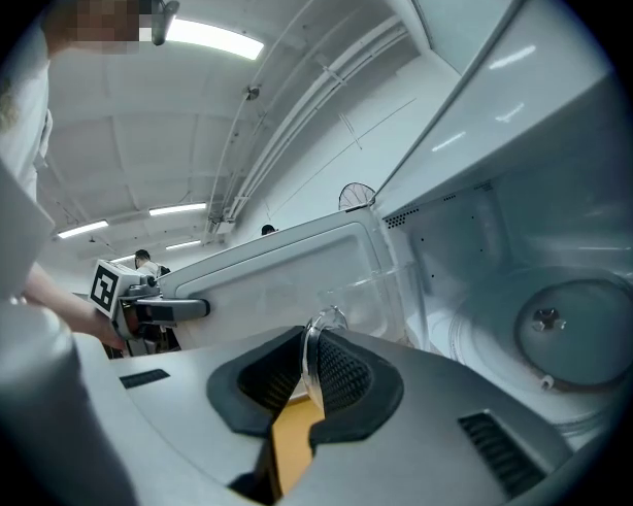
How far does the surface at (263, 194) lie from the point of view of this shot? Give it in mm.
3559 millimetres
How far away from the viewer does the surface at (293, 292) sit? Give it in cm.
21.0 centimetres
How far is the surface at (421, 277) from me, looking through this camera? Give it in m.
0.233 metres
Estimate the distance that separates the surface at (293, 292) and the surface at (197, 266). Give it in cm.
13.9 centimetres
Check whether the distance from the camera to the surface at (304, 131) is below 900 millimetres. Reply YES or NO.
NO
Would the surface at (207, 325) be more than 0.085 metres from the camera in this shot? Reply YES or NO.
YES
